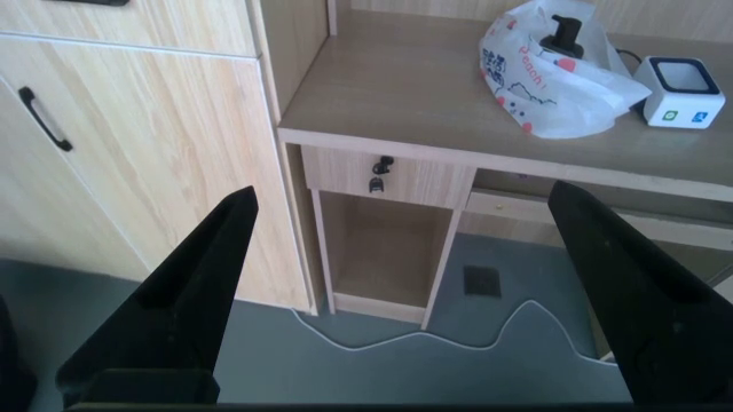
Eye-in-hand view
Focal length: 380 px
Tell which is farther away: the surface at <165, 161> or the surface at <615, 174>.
The farther one is the surface at <165, 161>.
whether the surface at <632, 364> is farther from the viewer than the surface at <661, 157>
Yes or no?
No
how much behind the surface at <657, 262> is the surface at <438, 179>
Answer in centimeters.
49.0 cm.
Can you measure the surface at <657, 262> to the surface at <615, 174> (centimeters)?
49.9 cm or so.
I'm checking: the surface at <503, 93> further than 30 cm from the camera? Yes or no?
Yes
